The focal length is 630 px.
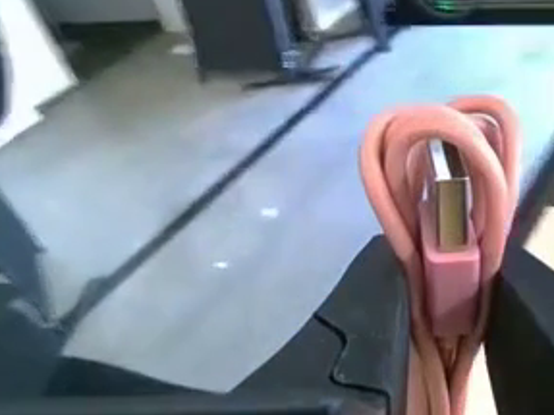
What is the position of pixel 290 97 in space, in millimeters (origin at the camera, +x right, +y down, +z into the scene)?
(63, -457, 2610)

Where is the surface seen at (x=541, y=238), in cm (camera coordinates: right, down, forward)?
(15.3, 1.9, 34.7)

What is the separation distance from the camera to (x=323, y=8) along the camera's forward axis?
9.813 ft

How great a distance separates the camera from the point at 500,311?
0.082 meters

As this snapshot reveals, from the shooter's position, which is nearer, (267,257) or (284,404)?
(284,404)

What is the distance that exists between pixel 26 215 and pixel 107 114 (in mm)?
732

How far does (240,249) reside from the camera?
1892 mm

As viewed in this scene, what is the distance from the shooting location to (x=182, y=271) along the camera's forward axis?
1918 mm

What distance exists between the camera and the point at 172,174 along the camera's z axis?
2408 millimetres

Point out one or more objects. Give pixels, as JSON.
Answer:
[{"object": "pink cable", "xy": [437, 222]}]

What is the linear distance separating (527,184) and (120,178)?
226.2cm

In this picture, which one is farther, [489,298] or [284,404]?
[489,298]

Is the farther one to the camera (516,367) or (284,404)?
(516,367)

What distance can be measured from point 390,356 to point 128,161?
8.647 ft

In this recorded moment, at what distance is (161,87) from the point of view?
315.9cm

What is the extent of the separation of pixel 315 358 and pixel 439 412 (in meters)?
0.042

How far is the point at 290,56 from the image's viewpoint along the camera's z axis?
277.4 cm

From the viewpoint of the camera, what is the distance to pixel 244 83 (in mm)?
2875
